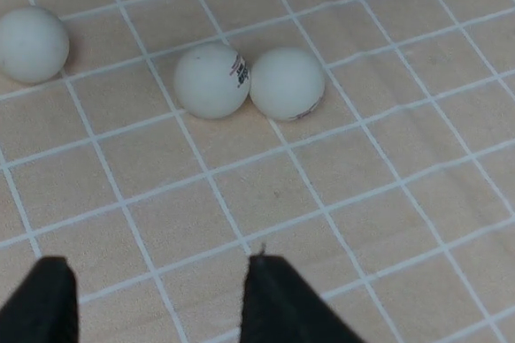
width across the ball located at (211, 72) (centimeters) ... 3.8
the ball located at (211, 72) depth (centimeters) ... 40.1
